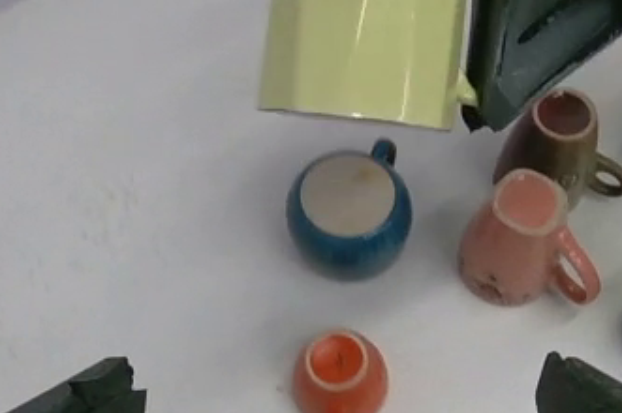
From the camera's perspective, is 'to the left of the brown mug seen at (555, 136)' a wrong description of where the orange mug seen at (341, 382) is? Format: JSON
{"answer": "no"}
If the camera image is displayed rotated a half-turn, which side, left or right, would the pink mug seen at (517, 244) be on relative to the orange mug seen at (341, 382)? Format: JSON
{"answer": "left"}
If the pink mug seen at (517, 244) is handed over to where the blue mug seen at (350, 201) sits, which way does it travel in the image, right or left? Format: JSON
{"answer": "left"}
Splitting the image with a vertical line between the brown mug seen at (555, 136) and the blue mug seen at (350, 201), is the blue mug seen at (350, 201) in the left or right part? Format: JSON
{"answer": "left"}
